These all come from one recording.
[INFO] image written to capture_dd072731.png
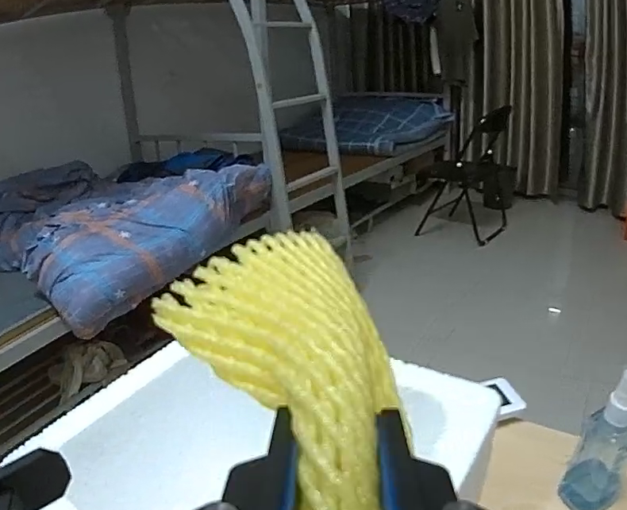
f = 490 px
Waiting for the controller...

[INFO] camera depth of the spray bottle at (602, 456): 27.1cm.
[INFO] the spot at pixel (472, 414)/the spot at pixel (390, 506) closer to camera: The spot at pixel (390, 506).
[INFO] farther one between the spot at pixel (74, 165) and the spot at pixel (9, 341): The spot at pixel (74, 165).
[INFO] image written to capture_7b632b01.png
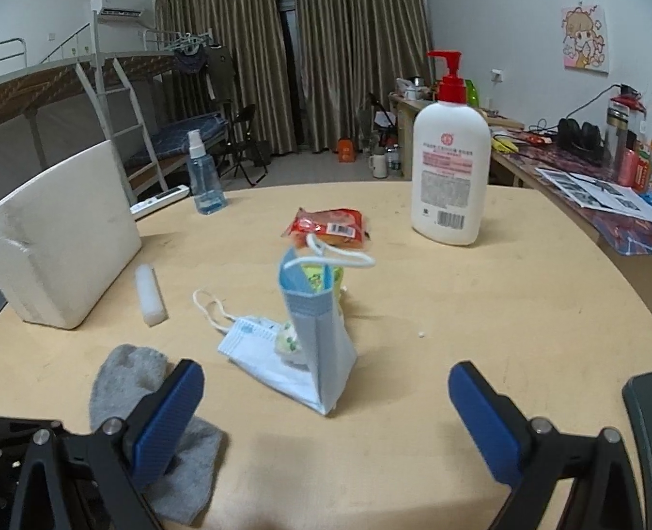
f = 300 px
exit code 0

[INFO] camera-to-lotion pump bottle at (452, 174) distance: 25.1cm.
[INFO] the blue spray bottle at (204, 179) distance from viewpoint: 39.2cm.
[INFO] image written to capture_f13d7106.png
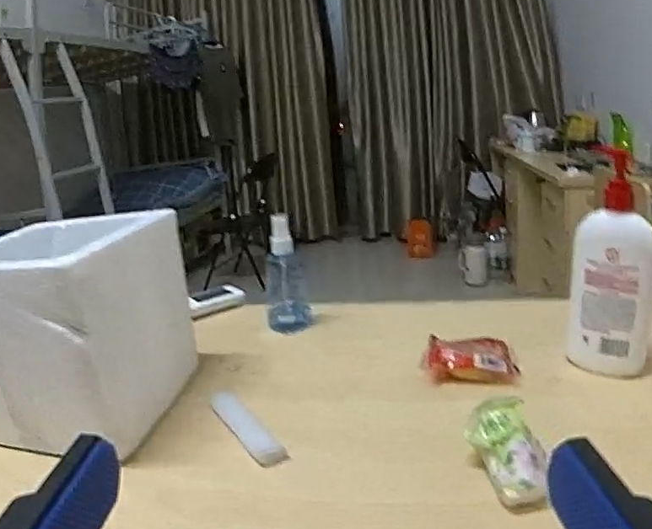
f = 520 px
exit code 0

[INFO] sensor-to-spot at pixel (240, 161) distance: 381.7cm.
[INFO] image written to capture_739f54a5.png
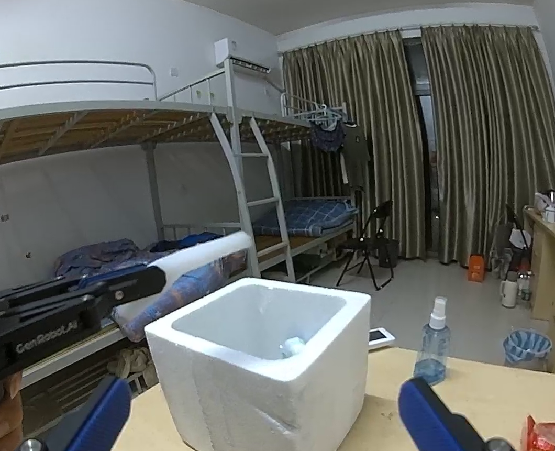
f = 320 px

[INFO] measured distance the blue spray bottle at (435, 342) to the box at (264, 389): 28.0cm.
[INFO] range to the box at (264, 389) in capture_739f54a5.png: 20.7cm.
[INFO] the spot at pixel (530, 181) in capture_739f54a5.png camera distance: 253.3cm.
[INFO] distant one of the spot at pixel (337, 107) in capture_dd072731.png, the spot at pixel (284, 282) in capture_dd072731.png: The spot at pixel (337, 107) in capture_dd072731.png.
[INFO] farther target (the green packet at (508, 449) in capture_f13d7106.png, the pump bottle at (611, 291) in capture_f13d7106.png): The pump bottle.
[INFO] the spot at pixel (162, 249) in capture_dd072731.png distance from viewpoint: 131.0cm.
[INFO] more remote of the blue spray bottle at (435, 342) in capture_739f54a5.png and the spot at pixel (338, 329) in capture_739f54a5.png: The blue spray bottle at (435, 342) in capture_739f54a5.png.
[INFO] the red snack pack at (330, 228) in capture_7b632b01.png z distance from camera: 30.0cm.
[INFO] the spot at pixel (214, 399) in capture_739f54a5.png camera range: 24.3cm.
